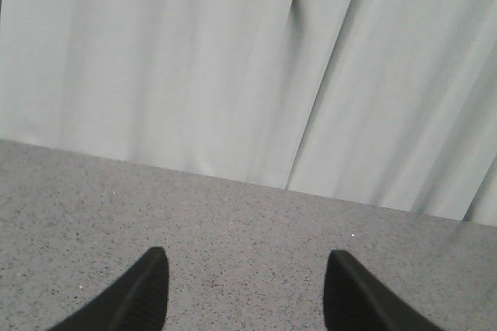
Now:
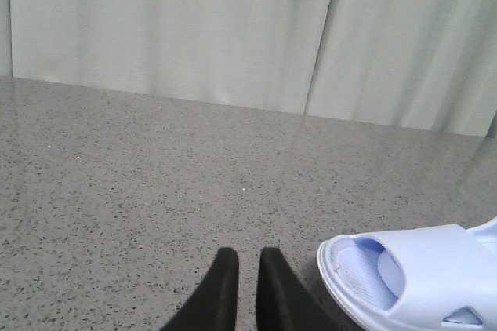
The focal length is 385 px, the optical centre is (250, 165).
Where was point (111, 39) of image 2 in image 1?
[97, 108]
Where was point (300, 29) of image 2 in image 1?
[288, 110]
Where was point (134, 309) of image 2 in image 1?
out of view
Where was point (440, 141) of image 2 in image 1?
[417, 226]
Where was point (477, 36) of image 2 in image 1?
[460, 127]
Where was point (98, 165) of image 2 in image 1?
[63, 264]
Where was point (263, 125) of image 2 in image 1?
[242, 203]
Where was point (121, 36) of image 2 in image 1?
[107, 106]
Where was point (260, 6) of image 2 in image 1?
[251, 88]
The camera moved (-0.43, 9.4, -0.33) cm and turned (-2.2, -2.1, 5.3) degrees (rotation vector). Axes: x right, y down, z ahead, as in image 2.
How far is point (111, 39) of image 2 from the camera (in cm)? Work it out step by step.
Match in image 1: (97, 108)
Lens distortion: small
Corrected for the turn = (97, 108) rotated by (2.2, 2.1, -5.3) degrees = (107, 107)
Disparity in y = 107 − 39 = 68 px
Pixels from centre = 107 − 165 = -58 px
Depth = (focal length × move down − pixels from centre × move ahead) / disparity = (385 × 9.4 − (-58) × (-0.33)) / 68 = (3619 − 19.14) / 68 = 3599.86 / 68 = 52.9 cm
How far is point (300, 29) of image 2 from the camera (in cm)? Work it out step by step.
Match in image 1: (288, 110)
Lens distortion: small
Corrected for the turn = (288, 110) rotated by (2.2, 2.1, -5.3) degrees = (297, 91)
Disparity in y = 91 − 29 = 62 px
Pixels from centre = 91 − 165 = -74 px
Depth = (focal length × move down − pixels from centre × move ahead) / disparity = (385 × 9.4 − (-74) × (-0.33)) / 62 = (3619 − 24.42) / 62 = 3594.58 / 62 = 58.0 cm
